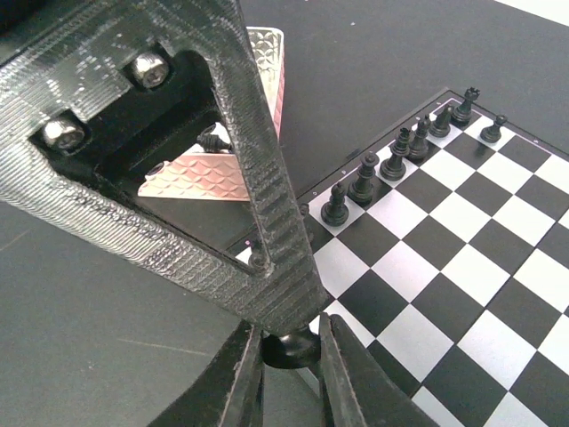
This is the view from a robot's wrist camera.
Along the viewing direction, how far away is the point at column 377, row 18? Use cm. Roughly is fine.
44 centimetres.
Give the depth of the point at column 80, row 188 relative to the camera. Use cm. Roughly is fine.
7 centimetres.
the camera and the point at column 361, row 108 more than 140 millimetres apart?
Yes.
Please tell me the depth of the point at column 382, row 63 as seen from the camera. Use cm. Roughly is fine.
38 centimetres.
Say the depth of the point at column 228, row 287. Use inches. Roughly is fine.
3 inches.
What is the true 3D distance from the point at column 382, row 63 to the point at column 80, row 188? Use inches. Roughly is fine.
15 inches.
